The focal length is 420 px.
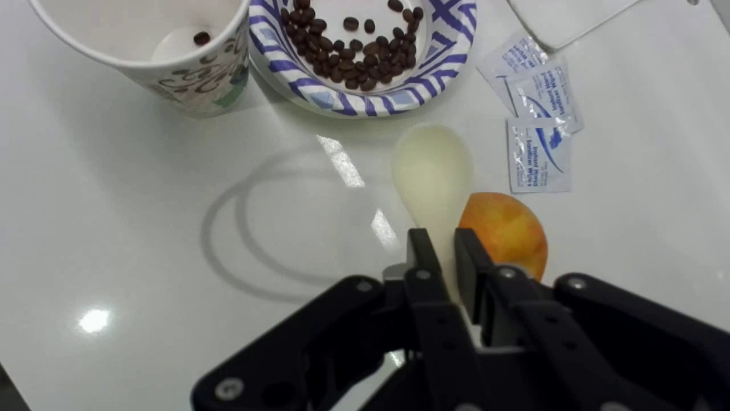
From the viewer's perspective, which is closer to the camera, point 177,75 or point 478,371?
point 478,371

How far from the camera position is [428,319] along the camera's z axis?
9.8 cm

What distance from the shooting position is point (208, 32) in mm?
272

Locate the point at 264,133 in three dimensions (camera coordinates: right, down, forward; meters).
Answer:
(-0.070, -0.051, 0.284)

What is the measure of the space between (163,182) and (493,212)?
0.681ft

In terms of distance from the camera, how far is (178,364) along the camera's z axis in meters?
0.265

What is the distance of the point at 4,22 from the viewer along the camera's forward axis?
263 mm

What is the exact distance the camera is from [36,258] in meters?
0.255

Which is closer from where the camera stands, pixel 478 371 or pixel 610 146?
pixel 478 371

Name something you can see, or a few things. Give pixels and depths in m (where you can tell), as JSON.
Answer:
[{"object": "bowl", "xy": [399, 99], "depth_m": 0.263}, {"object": "spoon", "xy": [433, 172]}]

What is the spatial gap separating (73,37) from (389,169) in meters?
0.190

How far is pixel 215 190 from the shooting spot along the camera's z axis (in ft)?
0.903

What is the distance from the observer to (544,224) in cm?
31.5

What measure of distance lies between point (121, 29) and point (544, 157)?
0.287m

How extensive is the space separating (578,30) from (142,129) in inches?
12.93

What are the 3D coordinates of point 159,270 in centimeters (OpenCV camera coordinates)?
(-13.2, 4.0, 26.7)

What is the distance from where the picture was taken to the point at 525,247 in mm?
234

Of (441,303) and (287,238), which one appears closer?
(441,303)
